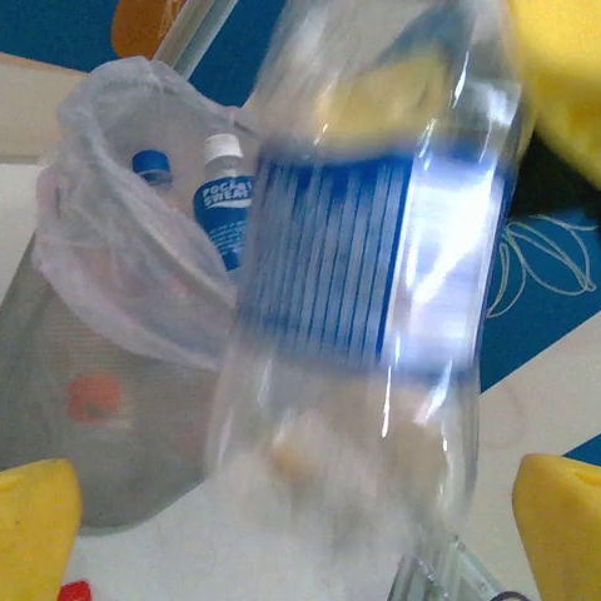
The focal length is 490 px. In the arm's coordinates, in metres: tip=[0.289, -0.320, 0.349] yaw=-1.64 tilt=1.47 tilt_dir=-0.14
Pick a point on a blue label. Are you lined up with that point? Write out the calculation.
Blue label: at (226, 207)
Going straight down, the gripper lands: below the picture
Offset right in the picture ≈ -0.006 m
Offset up in the picture ≈ 0.255 m
Picture right, in the arm's axes = (cos(yaw), sin(yaw)) = (cos(-1.64), sin(-1.64)) = (-0.069, -0.998)
Picture up, in the arm's axes = (-sin(yaw), cos(yaw)) = (0.998, -0.069)
Move = offset right × picture right + offset up × picture up = -0.006 × (-0.069, -0.998) + 0.255 × (0.998, -0.069) = (0.255, -0.012) m
Target = tip + move = (0.289, -0.320) + (0.255, -0.012) = (0.544, -0.332) m
Distance to move = √(0.255² + (-0.012)²) = 0.255 m
Lined up (within 0.02 m)? 0.255 ≥ 0.02, so no
